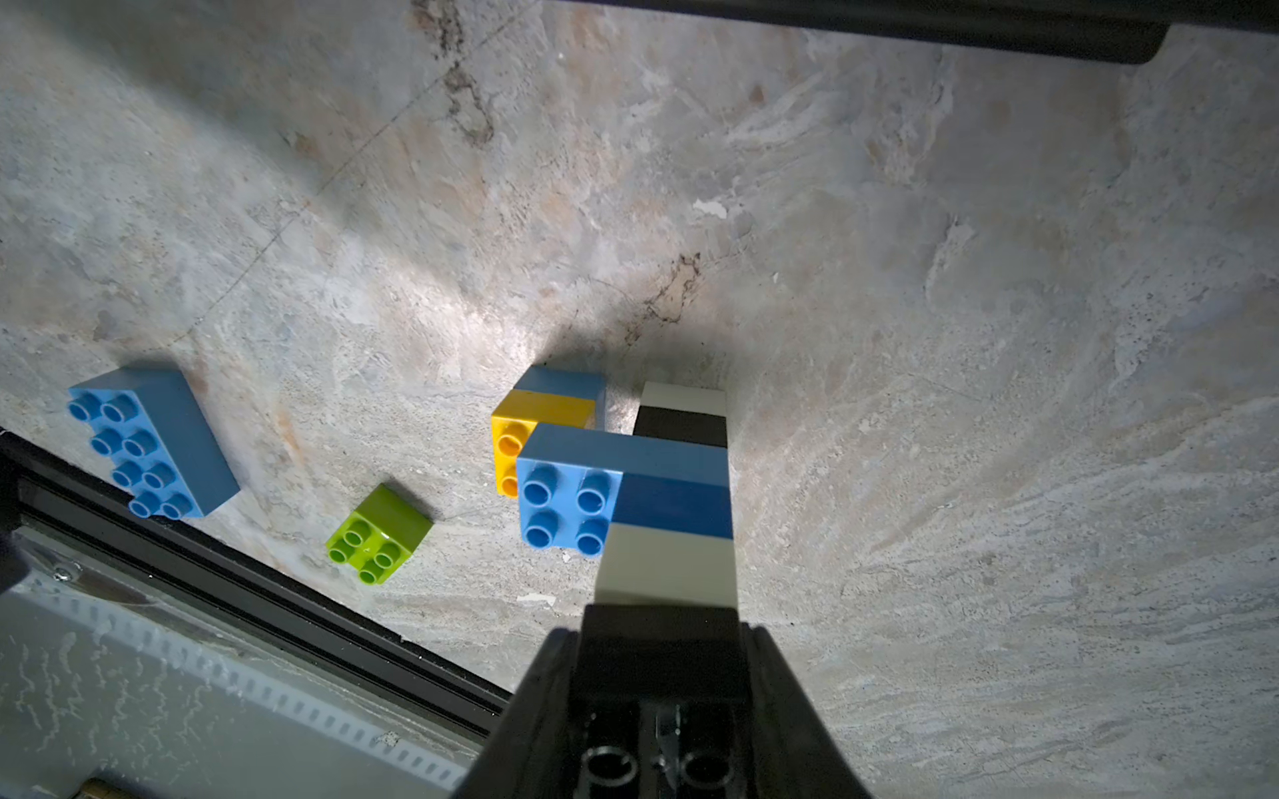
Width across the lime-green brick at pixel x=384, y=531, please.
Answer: 0.032 m
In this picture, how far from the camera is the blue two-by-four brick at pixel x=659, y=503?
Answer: 0.110 m
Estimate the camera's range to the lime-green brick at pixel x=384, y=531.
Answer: 0.210 m
